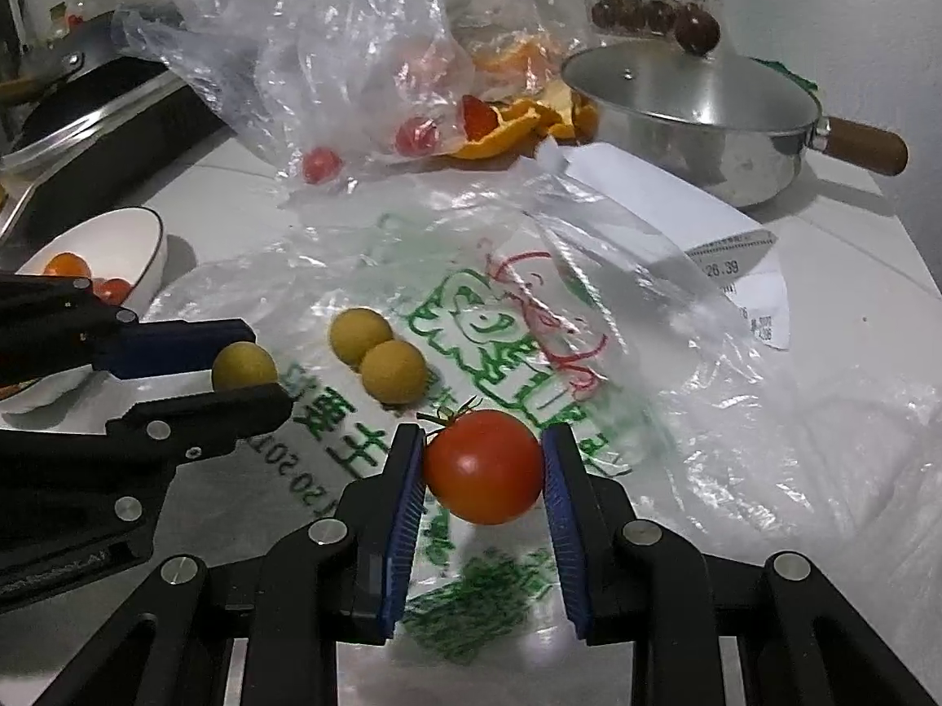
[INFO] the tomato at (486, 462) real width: 1.1 inches
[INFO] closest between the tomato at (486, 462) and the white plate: The tomato
